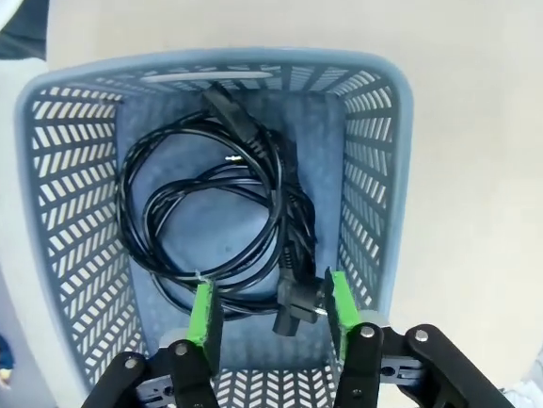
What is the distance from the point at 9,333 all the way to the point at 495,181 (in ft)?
7.559

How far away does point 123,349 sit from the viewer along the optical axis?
0.291m

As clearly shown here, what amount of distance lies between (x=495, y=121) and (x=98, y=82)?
0.331 m

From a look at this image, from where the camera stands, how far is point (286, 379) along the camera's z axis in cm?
33.4

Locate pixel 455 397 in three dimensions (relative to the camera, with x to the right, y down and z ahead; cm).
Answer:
(5.1, 5.3, 7.4)

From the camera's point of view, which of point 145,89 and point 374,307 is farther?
point 145,89

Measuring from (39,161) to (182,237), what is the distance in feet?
0.511

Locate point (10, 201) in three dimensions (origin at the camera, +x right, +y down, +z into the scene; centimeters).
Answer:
(-122.0, -2.2, 126.7)

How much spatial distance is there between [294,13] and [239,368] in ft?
1.183

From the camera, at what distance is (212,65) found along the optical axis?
0.161m

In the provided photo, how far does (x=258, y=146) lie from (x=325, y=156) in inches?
2.74

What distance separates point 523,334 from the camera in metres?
0.338

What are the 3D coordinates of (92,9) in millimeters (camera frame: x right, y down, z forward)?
(-170, -184, 255)

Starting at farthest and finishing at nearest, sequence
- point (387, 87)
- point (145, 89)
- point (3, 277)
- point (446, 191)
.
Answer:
point (3, 277)
point (446, 191)
point (145, 89)
point (387, 87)

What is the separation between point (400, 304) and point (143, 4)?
38.3cm

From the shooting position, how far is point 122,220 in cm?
29.1

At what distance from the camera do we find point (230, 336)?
1.113ft

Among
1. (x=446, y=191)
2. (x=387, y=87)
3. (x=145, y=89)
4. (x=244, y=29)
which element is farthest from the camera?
(x=446, y=191)

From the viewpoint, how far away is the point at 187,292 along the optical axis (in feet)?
1.071

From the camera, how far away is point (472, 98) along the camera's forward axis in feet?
0.874

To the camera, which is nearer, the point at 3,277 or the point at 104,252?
the point at 104,252

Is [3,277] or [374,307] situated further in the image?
[3,277]

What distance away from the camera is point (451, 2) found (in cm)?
24.2
